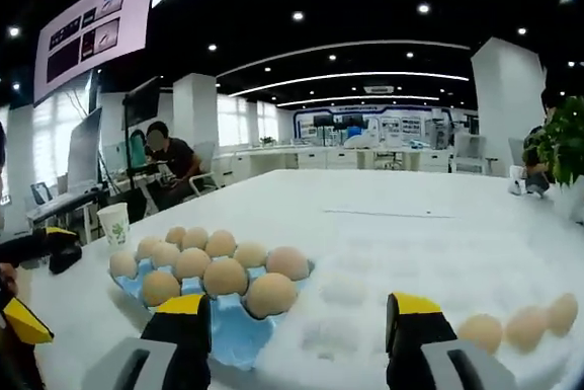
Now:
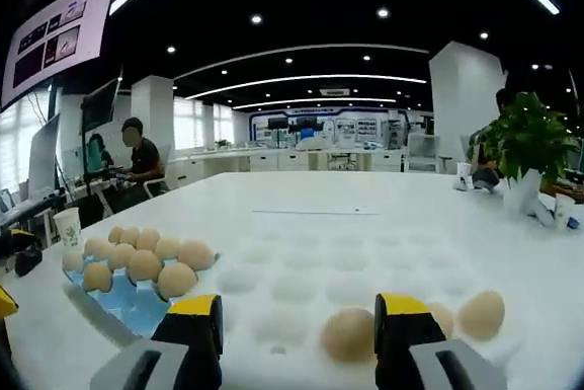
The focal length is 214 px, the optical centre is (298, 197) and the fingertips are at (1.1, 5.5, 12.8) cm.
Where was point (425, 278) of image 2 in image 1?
[495, 282]
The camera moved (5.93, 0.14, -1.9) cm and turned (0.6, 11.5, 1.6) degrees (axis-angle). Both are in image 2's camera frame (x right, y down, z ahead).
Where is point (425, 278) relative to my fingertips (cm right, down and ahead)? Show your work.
Match in image 1: (495, 282)
Lens distortion: too large to triangulate
Depth: about 17.2 cm
Right of the camera: about 12.5 cm
Down from the camera: about 7.9 cm
From the fingertips = (right, down, depth) - fingertips = (12.5, 7.9, 17.2) - (1.1, 5.5, 12.8) = (11.4, 2.4, 4.4) cm
Between the fingers? no
